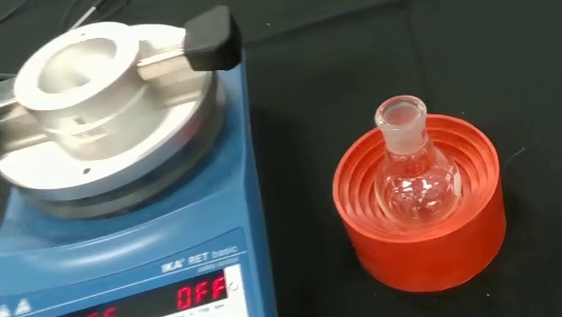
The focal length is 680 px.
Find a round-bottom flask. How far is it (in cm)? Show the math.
Position in the image: (417, 169)
Endpoints: (381, 162), (454, 162)
Size in pixels = 454 - 381 = 73 px
Physical size ≈ 4.0 cm
Depth = focal length * physical size / size in pixels = 680 * 4.0 / 73 = 37.3 cm
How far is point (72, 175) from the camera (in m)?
0.383
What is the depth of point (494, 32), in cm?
51.7
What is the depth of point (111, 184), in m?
0.379
